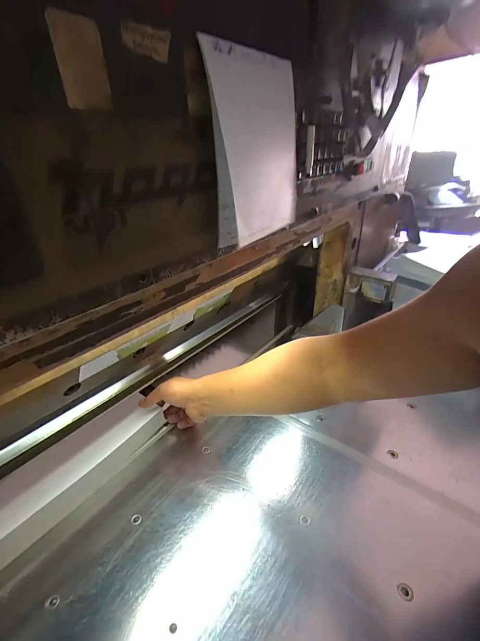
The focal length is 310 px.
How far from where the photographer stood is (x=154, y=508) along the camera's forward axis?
0.464 meters

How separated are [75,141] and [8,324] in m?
0.111

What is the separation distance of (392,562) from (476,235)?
1.857 metres

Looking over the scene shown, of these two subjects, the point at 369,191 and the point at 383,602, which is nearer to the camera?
the point at 383,602

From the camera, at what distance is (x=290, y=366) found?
1.346ft

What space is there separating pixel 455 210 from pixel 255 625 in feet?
6.909

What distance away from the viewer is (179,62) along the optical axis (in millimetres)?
204

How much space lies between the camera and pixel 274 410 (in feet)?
1.439

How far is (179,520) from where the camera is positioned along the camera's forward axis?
17.74 inches

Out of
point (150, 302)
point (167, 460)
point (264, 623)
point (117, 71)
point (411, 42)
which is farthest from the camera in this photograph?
point (167, 460)

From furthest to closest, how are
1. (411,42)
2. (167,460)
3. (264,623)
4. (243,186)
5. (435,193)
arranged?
1. (435,193)
2. (167,460)
3. (411,42)
4. (264,623)
5. (243,186)

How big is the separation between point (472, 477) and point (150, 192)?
607 mm

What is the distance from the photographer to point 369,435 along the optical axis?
648 millimetres

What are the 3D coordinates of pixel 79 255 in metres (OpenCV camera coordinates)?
(-0.101, -0.041, 0.192)

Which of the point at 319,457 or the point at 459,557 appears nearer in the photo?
the point at 459,557

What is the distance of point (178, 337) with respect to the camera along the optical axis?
20.62 inches

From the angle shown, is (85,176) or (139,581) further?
(139,581)

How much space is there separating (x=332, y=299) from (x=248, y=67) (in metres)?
0.600

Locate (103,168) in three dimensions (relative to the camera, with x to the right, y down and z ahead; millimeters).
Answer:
(-84, -94, 189)

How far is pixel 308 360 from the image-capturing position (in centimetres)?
39.7

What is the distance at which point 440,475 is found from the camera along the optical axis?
0.492 meters

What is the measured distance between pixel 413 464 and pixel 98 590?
49.4cm

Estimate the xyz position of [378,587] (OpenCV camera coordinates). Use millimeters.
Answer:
(171, 329, 378)
